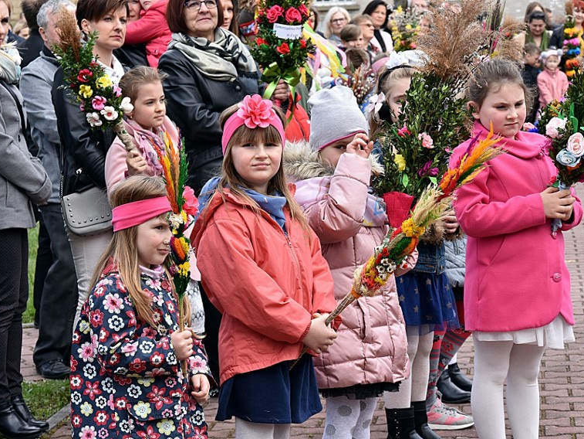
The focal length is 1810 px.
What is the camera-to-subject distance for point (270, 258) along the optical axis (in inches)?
306

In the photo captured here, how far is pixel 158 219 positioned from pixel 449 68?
1.58 meters

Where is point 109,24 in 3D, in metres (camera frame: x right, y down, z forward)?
(-1.08, -1.15, 10.73)

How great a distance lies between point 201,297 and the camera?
1194 cm

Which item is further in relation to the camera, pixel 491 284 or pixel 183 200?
pixel 491 284

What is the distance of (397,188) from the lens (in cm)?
843

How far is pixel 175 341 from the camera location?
7.29 m

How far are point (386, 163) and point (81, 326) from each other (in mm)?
1764

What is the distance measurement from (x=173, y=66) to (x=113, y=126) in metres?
2.15

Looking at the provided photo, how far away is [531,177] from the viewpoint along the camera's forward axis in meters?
9.13

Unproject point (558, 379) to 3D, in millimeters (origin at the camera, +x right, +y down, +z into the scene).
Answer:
(1841, 1107, 12543)

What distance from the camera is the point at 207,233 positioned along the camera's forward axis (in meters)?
7.86

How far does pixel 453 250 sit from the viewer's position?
430 inches

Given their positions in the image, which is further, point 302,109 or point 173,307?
point 302,109

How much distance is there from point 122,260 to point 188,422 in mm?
748

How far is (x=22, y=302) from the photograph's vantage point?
34.5 ft

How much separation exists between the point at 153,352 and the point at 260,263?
79 centimetres

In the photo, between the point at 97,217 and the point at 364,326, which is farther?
the point at 97,217

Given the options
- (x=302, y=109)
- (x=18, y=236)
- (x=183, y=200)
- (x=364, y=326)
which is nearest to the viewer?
(x=183, y=200)

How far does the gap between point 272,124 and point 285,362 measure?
3.51ft

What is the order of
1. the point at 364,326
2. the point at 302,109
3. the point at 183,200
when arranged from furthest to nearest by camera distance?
1. the point at 302,109
2. the point at 364,326
3. the point at 183,200

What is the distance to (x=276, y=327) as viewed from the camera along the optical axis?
754 centimetres

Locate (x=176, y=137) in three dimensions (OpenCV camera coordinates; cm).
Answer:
(-68, -48, 1069)
